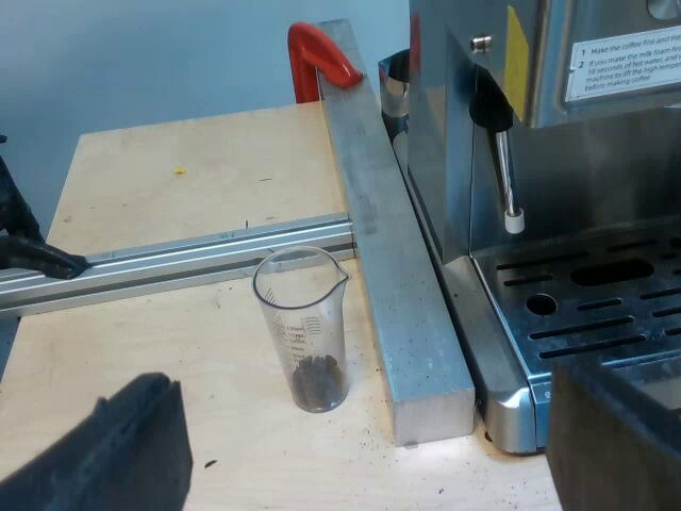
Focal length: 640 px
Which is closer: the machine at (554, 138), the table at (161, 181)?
The machine, it seems.
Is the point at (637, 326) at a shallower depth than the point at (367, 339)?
yes
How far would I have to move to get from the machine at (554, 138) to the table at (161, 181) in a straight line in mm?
The distance is about 400 millimetres.
